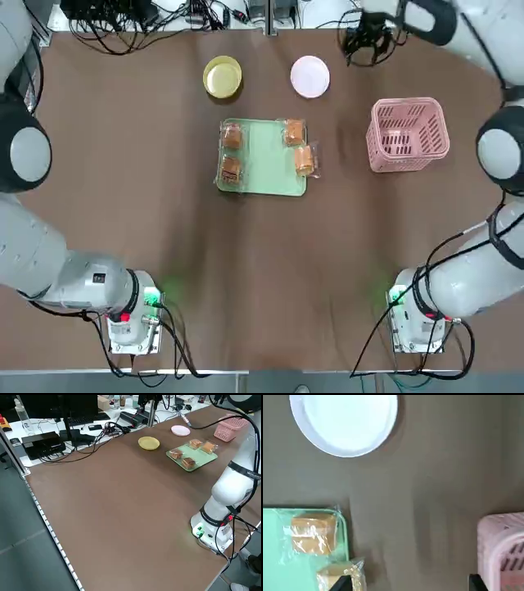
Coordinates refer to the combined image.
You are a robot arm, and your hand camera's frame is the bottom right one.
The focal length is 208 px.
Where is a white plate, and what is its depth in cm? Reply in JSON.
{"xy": [344, 411], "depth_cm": 37.6}
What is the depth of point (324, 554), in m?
0.398
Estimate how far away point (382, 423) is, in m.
0.377
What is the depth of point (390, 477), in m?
0.407
